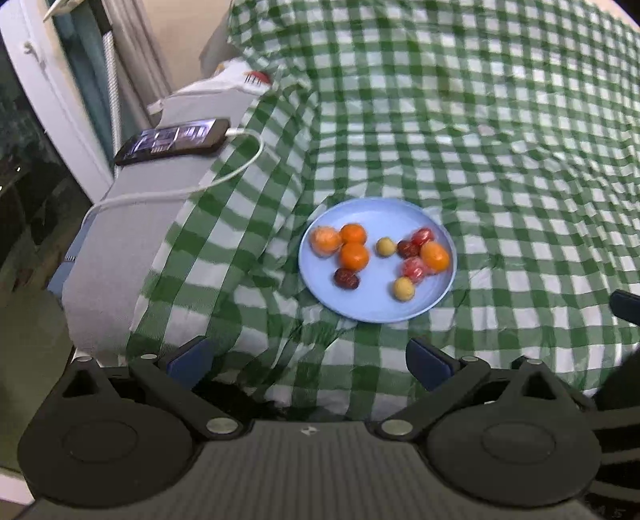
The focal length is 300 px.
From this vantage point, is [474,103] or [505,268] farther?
[474,103]

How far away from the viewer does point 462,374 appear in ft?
0.271

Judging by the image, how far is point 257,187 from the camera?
37.7 cm

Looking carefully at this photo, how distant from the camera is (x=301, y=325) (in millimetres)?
324

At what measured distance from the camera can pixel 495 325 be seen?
30.7cm

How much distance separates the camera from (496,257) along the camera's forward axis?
0.362m

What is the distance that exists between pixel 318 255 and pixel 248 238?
0.112 metres

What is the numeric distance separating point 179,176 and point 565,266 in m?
0.546

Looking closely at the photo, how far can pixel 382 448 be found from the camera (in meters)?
0.052

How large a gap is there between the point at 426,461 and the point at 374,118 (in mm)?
675

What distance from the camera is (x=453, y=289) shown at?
349 millimetres

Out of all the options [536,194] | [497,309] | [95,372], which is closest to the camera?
[95,372]

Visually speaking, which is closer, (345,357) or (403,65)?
(345,357)

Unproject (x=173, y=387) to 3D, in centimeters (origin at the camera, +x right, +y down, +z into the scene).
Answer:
(-4.0, 3.5, 7.5)

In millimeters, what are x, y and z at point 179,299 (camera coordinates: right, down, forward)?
(-109, 27, 230)

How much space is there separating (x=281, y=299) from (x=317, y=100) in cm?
49.7

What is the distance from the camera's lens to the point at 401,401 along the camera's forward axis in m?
0.268

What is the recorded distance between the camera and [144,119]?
71.6 cm

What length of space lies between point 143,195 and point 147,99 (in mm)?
668

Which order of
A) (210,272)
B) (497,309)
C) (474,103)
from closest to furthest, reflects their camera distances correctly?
1. (210,272)
2. (497,309)
3. (474,103)

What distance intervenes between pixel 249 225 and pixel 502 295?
328 millimetres

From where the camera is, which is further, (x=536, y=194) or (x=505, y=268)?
(x=536, y=194)

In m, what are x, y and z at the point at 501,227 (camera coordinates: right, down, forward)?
(0.293, -0.061, 0.391)
